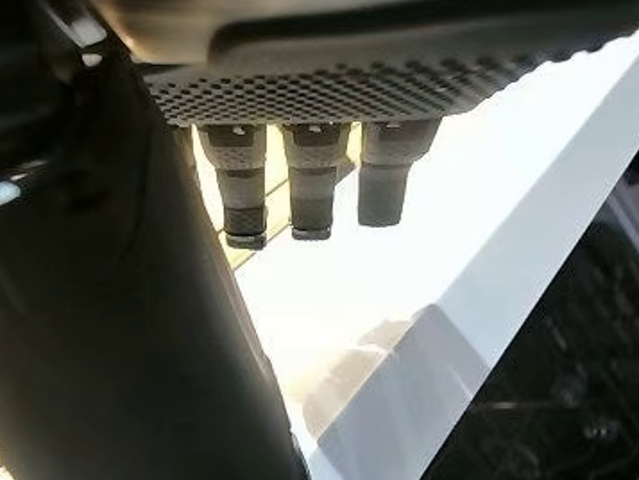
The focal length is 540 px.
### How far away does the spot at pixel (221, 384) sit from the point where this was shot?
Around 6.7 cm

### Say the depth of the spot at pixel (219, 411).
Around 6.8 cm

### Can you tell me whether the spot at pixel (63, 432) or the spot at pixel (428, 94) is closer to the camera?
The spot at pixel (63, 432)

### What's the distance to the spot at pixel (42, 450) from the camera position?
Around 6.2 cm

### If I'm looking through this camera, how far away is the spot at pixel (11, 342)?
Around 5.6 cm

